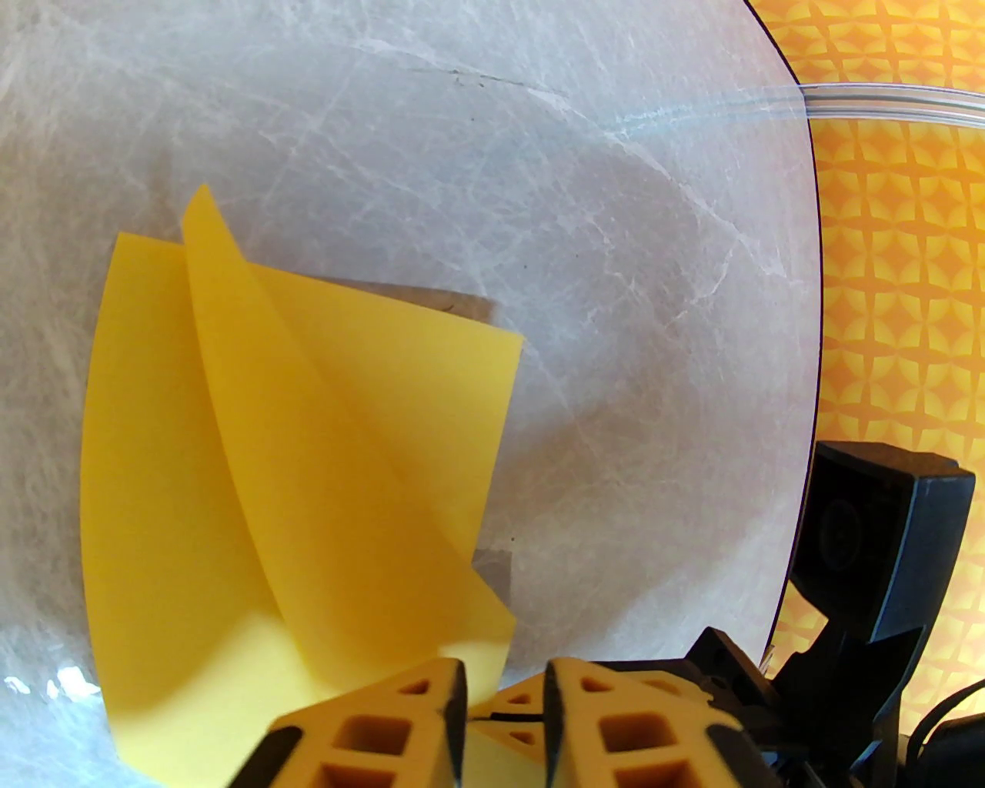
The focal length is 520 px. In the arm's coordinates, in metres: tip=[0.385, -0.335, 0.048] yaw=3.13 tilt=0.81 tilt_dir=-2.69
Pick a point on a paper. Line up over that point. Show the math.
Paper: pixel (288, 442)
Going straight down, the gripper lands at: (444, 641)
Gap right in the picture: about -0.021 m
Gap up in the picture: about 0.041 m
Picture right, in the arm's axes = (cos(yaw), sin(yaw)) = (cos(3.13), sin(3.13)) = (-1.000, 0.012)
Picture up, in the arm's axes = (-sin(yaw), cos(yaw)) = (-0.012, -1.000)
Move = gap right * picture right + gap up * picture up = -0.021 * (-1.000, 0.012) + 0.041 * (-0.012, -1.000) = (0.021, -0.041) m
Goal = tip + move = (0.385, -0.335) + (0.021, -0.041) = (0.406, -0.376) m
Length of the move = sqrt(0.021^2 + (-0.041)^2) = 0.046 m
Lined up before moving (within 0.02 m)? 0.046 >= 0.02, so no
